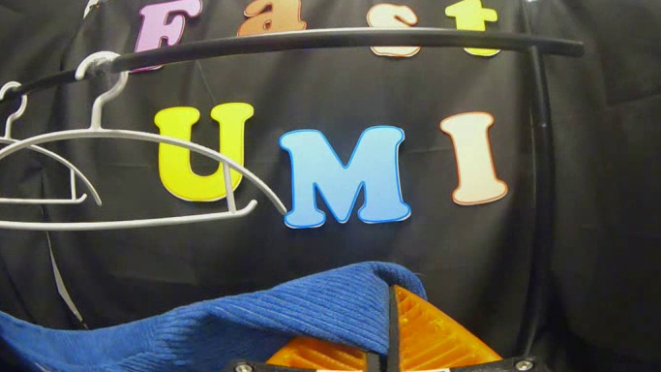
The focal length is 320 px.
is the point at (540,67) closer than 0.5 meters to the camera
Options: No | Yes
Yes
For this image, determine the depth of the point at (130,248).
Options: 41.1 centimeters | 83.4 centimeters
83.4 centimeters
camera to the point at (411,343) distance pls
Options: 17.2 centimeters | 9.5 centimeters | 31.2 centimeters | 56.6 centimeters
9.5 centimeters
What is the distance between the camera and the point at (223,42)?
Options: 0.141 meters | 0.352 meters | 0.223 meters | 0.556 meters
0.223 meters
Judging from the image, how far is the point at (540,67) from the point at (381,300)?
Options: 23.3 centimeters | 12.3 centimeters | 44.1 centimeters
23.3 centimeters
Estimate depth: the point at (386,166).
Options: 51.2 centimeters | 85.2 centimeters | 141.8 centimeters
85.2 centimeters
